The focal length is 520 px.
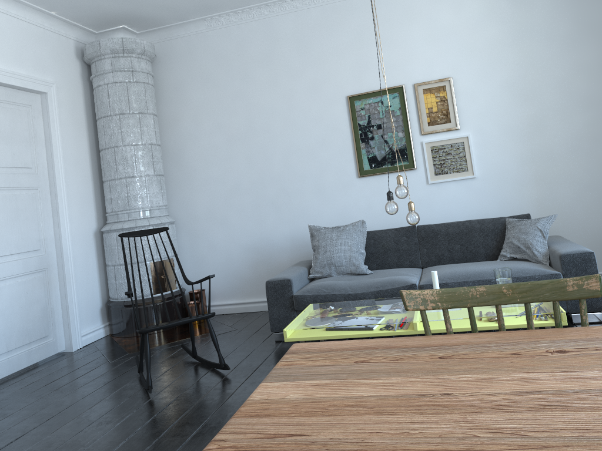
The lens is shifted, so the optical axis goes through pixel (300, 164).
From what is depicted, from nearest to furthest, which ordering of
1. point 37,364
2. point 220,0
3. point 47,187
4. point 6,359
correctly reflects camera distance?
point 6,359, point 37,364, point 47,187, point 220,0

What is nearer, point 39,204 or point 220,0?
point 39,204

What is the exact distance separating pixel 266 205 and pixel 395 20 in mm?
2237

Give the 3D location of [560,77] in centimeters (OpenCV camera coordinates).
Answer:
(232, -77, 462)

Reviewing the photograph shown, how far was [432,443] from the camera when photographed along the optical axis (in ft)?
2.47

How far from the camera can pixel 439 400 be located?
90cm

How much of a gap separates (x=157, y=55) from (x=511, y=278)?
170 inches

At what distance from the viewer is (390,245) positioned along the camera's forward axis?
4.55m

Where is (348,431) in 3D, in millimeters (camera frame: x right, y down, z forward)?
(75, 428, 826)

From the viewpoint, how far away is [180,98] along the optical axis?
5590 millimetres

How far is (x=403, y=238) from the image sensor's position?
4549 millimetres

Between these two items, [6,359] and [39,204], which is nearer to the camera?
[6,359]

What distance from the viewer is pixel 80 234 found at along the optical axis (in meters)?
4.95

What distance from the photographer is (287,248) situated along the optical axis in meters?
5.23

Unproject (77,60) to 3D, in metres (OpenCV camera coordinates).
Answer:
(-2.28, -1.06, 5.27)

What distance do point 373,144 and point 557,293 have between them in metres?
3.84

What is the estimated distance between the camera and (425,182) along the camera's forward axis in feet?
16.1

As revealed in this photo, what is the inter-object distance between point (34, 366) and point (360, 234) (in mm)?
2937

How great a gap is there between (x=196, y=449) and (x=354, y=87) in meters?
3.56

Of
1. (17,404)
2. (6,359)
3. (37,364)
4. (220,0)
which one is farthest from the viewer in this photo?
(220,0)

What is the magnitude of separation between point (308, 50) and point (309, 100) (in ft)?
1.69

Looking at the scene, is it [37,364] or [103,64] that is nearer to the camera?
[37,364]

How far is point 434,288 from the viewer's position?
9.85 ft
